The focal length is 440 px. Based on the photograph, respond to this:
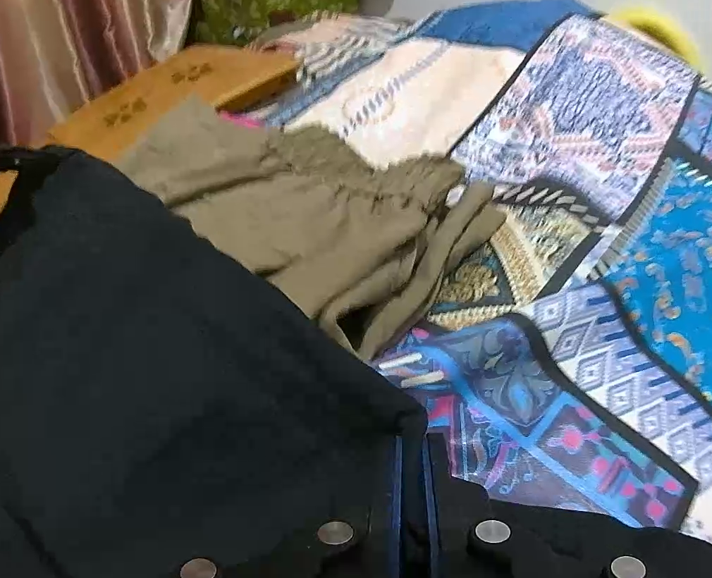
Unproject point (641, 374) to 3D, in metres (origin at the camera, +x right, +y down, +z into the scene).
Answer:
(0.125, 0.035, 0.160)

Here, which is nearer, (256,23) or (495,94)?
(495,94)

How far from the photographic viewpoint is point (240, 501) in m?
0.097

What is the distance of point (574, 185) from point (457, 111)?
15.7cm

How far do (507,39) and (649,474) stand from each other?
1.528 feet

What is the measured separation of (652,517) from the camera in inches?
4.53

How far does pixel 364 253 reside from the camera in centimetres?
19.4

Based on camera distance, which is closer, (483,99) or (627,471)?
(627,471)

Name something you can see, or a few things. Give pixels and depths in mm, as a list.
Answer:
- black pants [101, 404]: 112 mm

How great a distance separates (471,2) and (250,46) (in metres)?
0.781

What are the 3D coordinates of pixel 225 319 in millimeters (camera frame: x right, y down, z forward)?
(-38, 8, 124)

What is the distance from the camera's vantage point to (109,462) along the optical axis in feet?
0.329

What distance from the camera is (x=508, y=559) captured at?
5.8 centimetres

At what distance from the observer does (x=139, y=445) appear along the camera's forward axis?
10.4 cm

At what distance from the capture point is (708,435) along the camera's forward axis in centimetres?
13.9

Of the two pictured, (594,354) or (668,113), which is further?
(668,113)

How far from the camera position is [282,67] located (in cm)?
62.4

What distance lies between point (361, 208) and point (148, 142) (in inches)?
9.74
